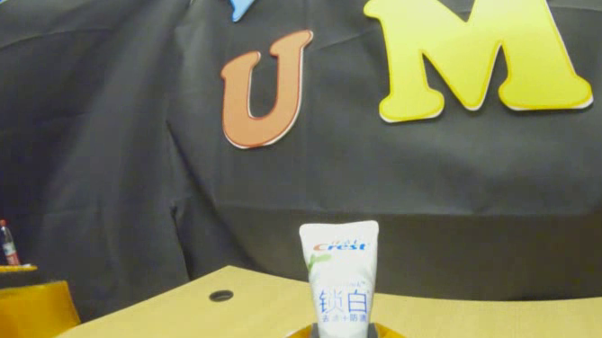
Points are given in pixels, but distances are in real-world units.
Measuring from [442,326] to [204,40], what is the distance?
3.257 feet

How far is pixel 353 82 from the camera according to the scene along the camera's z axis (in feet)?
1.638

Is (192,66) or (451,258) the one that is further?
(192,66)

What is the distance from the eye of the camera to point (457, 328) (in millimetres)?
276

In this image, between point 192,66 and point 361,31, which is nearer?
point 361,31

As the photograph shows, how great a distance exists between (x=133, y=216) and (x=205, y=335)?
0.513 m

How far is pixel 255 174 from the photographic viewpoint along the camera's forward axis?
60.4 centimetres

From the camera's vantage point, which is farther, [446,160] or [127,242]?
[127,242]

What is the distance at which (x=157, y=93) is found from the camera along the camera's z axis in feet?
2.644

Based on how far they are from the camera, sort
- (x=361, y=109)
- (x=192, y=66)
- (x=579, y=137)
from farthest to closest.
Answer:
(x=192, y=66) > (x=361, y=109) > (x=579, y=137)

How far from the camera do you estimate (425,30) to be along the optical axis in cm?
41.6

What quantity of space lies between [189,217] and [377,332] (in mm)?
724

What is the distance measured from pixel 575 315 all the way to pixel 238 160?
0.704 metres

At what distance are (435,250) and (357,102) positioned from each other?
0.313m

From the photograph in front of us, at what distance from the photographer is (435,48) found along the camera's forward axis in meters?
0.405

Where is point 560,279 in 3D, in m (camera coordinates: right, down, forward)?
(0.363, 0.169, 0.259)

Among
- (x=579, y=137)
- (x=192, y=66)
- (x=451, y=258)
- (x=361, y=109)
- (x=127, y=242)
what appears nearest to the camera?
(x=579, y=137)

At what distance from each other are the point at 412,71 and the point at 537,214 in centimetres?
32.0

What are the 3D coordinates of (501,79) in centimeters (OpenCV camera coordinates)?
(29.0, -16.6, 34.1)

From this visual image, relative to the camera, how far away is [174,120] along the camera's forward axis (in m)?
0.809

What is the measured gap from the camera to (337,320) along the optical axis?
116mm

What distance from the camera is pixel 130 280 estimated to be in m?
0.727

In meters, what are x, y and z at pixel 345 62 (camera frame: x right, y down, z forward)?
(0.075, -0.230, 0.511)
